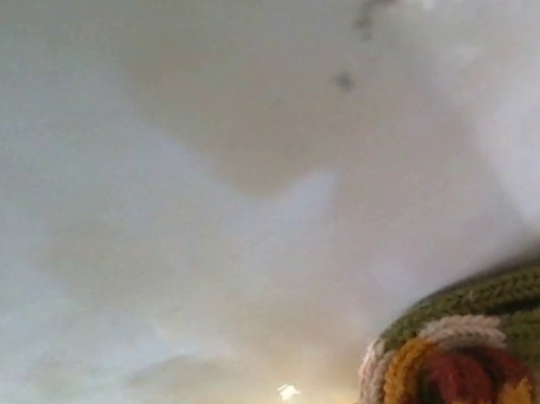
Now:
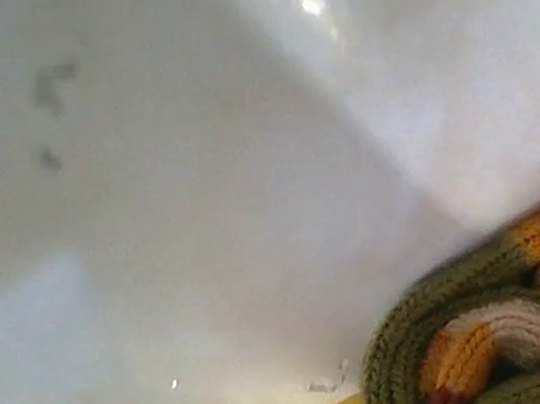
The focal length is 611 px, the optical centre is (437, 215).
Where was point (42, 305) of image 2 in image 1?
[289, 216]
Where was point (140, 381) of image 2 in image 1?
[333, 301]
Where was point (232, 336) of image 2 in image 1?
[417, 272]
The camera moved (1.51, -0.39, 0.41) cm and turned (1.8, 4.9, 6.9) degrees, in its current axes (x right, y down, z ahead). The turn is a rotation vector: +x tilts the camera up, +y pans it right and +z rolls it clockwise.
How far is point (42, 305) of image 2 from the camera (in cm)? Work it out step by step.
In image 1: (289, 216)
Lens distortion: small
Corrected for the turn = (289, 216) rotated by (-1.8, -4.9, -6.9) degrees = (235, 257)
Shift in x = 235 - 42 = 193 px
Pixels from centre = 235 - 437 = -202 px
Depth = (focal length * move right - pixels from centre * move ahead) / shift = (611 * 1.51 - (-202) * 0.41) / 193 = (922.61 - (-82.82)) / 193 = 1005.43 / 193 = 5.2 cm
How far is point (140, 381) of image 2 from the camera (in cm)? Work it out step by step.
In image 1: (333, 301)
Lens distortion: small
Corrected for the turn = (333, 301) rotated by (-1.8, -4.9, -6.9) degrees = (290, 338)
Shift in x = 290 - 140 = 150 px
Pixels from centre = 290 - 437 = -147 px
Depth = (focal length * move right - pixels from centre * move ahead) / shift = (611 * 1.51 - (-147) * 0.41) / 150 = (922.61 - (-60.27)) / 150 = 982.88 / 150 = 6.6 cm
